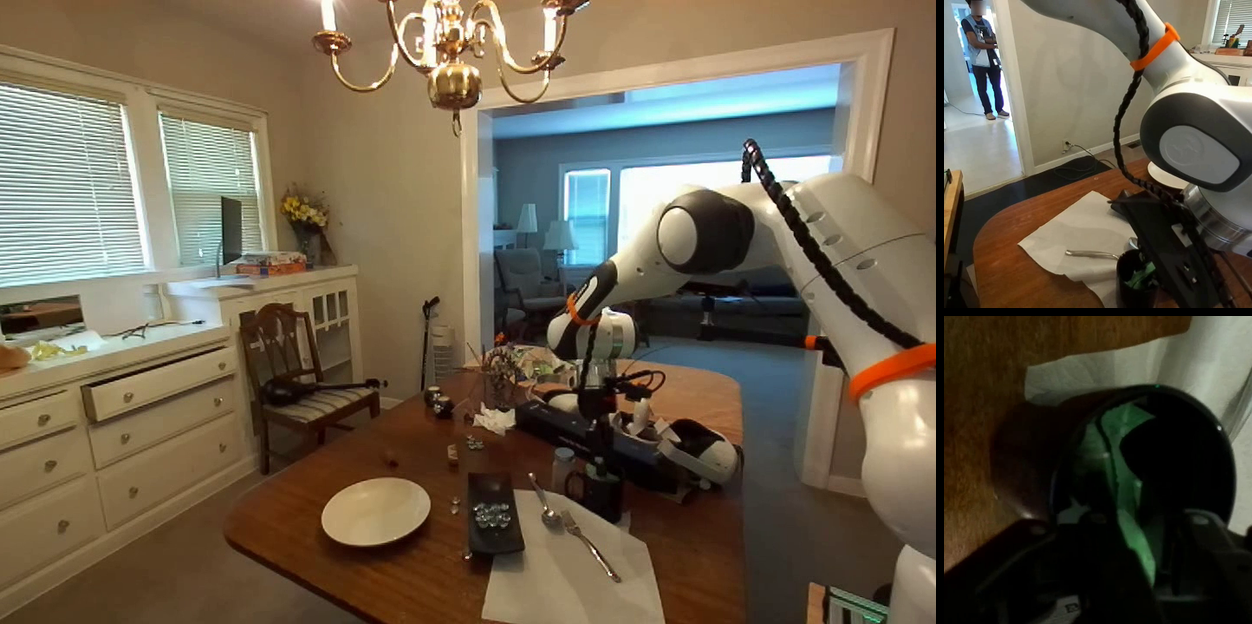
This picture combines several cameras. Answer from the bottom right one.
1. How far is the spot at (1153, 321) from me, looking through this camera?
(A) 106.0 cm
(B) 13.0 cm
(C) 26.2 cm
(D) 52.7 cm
(C)
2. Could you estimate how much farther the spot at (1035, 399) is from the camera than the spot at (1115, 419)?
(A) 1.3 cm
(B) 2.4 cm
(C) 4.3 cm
(C)
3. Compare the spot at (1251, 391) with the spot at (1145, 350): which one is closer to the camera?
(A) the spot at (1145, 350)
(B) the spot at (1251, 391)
(A)
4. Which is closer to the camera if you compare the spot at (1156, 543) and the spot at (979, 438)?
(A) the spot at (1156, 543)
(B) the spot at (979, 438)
(A)
